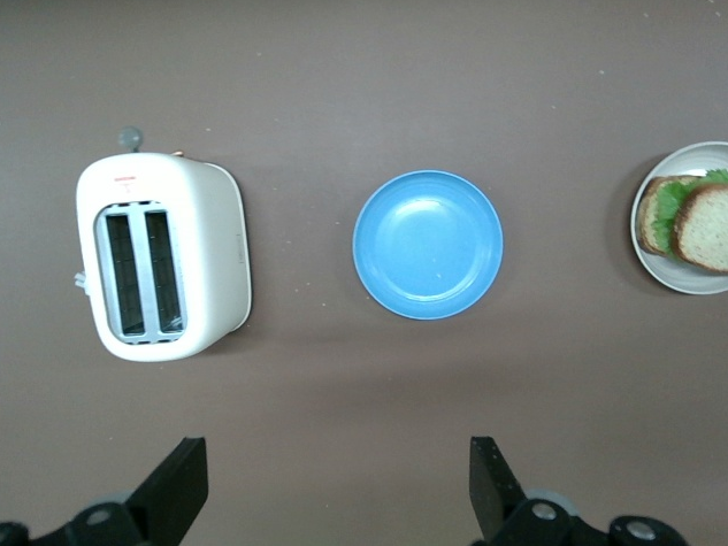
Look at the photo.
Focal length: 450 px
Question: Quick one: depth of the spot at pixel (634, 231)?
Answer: 23.0in

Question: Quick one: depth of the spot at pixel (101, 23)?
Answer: 23.4in

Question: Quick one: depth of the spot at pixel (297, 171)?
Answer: 24.0in

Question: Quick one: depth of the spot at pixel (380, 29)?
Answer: 23.0in

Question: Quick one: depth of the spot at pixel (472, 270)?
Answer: 23.9in

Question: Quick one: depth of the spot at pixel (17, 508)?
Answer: 26.9in

